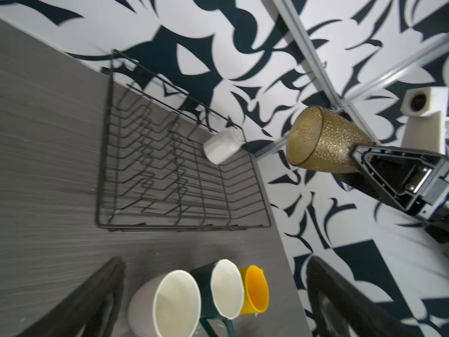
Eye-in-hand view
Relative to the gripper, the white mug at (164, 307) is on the left.
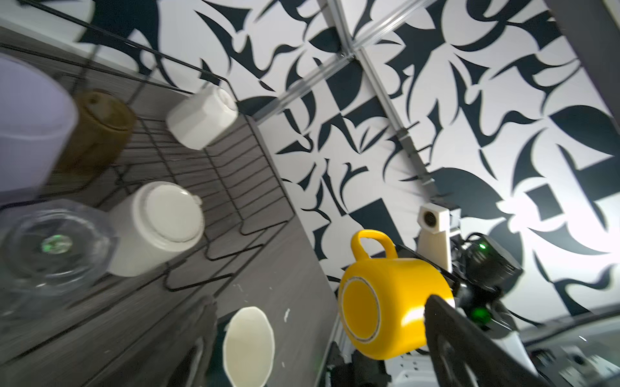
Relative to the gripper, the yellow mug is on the right.
